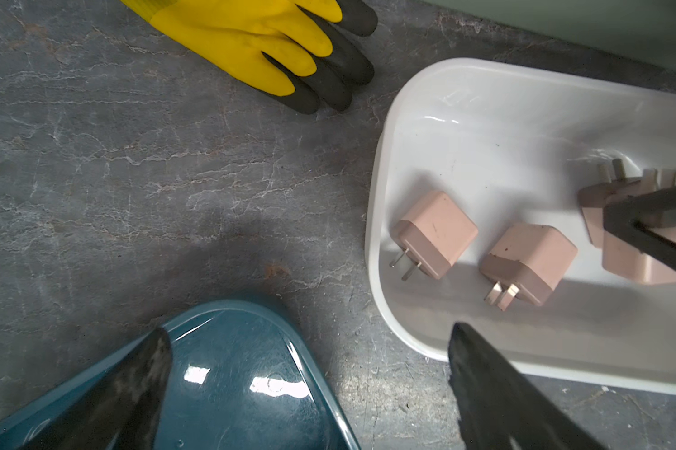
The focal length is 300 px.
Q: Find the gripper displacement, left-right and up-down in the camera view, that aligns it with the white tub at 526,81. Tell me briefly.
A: Translate 0.131 meters right and 0.058 meters up.
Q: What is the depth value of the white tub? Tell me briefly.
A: Approximately 0.179 meters.
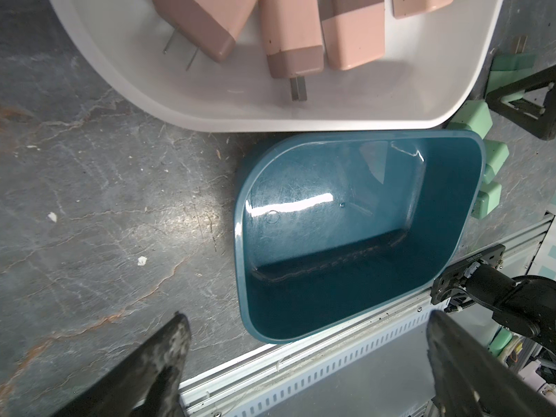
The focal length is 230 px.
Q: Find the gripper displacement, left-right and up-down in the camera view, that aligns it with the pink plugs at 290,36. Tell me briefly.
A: Translate 0.009 meters left and 0.108 meters up.
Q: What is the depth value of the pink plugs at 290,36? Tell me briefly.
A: Approximately 0.139 meters.
